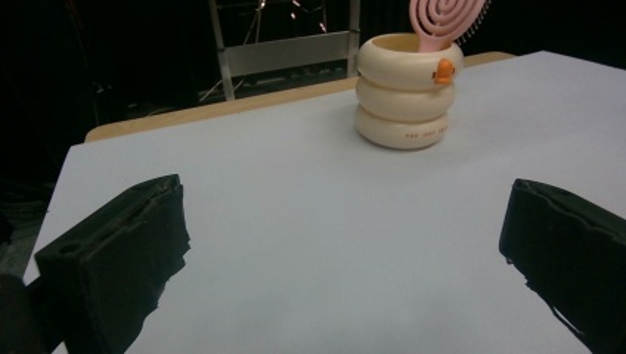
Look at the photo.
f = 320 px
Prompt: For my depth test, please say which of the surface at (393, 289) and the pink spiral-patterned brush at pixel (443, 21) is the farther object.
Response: the pink spiral-patterned brush at pixel (443, 21)

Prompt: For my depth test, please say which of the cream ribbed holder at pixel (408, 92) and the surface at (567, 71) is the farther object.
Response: the surface at (567, 71)

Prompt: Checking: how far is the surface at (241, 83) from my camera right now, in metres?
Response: 2.038 metres

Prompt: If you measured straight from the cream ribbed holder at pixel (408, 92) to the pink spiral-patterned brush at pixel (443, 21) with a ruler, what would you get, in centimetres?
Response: 6.7 centimetres

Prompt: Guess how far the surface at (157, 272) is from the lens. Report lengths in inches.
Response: 2.9 inches

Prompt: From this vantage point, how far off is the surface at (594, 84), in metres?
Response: 0.470 metres

